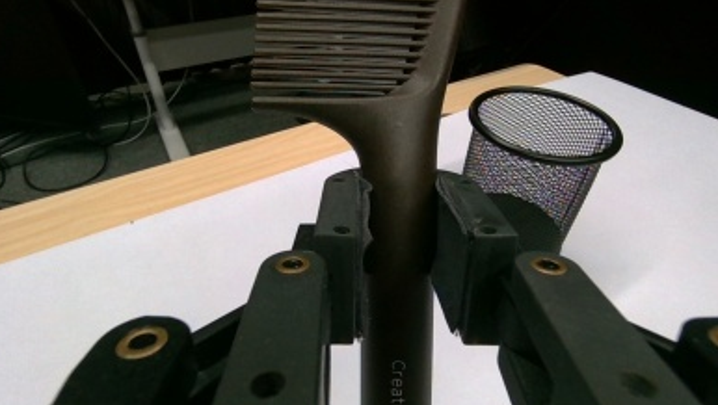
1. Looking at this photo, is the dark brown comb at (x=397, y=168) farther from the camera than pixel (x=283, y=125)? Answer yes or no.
no
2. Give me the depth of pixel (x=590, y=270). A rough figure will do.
Maybe 28 centimetres.
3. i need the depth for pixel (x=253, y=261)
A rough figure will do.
About 28 centimetres from the camera.
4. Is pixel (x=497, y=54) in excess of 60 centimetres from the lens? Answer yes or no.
yes
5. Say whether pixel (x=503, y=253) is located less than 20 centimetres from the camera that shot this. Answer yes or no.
yes
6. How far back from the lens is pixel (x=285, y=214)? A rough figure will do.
The camera is 32 centimetres from pixel (x=285, y=214).
